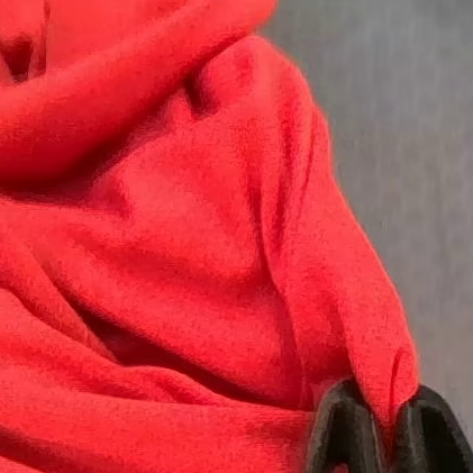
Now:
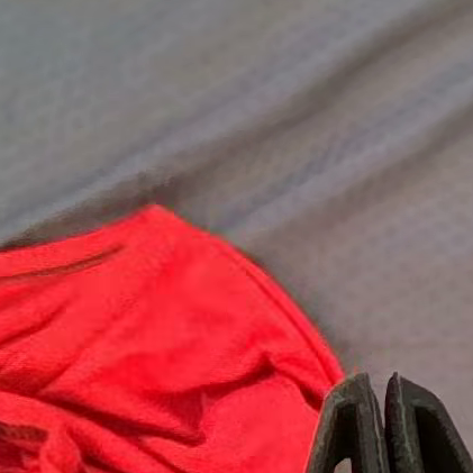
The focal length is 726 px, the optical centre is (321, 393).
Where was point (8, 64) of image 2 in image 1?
out of view
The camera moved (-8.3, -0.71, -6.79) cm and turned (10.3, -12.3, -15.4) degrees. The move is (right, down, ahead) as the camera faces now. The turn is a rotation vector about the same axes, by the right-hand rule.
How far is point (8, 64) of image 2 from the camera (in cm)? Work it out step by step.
Match in image 1: out of view, so can't triangulate
Estimated depth ≈ 28.4 cm
